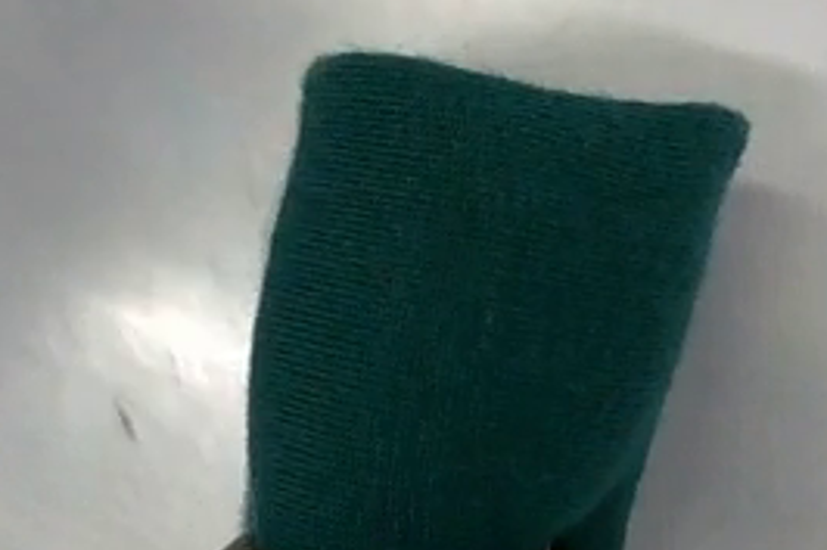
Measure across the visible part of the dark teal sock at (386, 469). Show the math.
Physical size ≈ 4.2 cm
Edges: (249, 441), (627, 520)
Size in pixels = sqrt((627 - 249)^2 + (520 - 441)^2) = 386 px
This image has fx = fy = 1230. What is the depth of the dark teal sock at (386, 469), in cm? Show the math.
Distance = focal length * physical size / size in pixels = 1230 * 4.2 / 386 = 13.4 cm
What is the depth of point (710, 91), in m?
0.173
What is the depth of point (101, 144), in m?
0.188
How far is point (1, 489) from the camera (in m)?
0.201
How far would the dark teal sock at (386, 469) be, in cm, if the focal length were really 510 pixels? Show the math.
Distance = focal length * physical size / size in pixels = 510 * 4.2 / 386 = 5.5 cm
